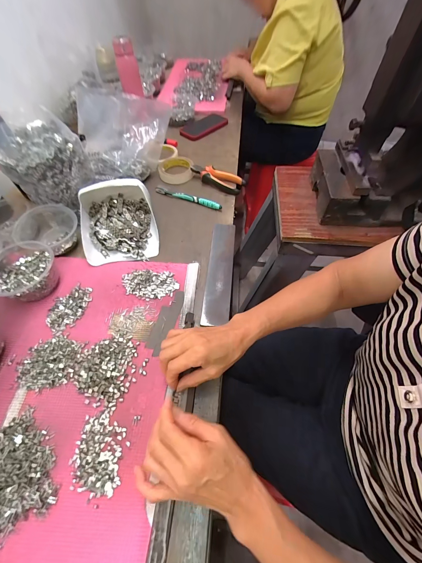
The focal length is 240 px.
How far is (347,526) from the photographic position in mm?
377

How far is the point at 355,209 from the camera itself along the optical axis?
21.91 inches

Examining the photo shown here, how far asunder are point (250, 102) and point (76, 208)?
0.849 meters

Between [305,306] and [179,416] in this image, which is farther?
[305,306]

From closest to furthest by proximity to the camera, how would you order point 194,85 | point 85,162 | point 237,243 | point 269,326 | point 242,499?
point 242,499 < point 269,326 < point 85,162 < point 194,85 < point 237,243

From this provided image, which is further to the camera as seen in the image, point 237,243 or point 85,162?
point 237,243

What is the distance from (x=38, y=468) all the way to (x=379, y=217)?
772 mm

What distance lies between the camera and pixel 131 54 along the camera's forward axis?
692mm

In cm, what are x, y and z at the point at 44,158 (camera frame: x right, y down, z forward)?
(-31.2, -23.2, 45.4)

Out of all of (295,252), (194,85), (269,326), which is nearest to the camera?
(269,326)

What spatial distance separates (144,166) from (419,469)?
29.01 inches

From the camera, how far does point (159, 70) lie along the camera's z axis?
109.0 centimetres

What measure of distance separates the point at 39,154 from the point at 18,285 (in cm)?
24.9

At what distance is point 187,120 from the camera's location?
0.840m

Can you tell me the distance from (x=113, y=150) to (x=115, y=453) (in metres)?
0.640

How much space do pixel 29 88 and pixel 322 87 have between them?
100.1cm

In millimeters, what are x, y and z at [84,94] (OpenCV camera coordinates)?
(-294, -433, 561)

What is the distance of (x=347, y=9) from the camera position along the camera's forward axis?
1.131 meters

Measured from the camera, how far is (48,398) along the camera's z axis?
35.6 cm

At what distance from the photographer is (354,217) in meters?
0.573

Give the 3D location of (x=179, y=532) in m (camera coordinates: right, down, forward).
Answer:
(-0.037, 0.292, 0.281)

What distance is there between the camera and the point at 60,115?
801 millimetres

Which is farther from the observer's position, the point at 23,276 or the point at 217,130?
the point at 217,130
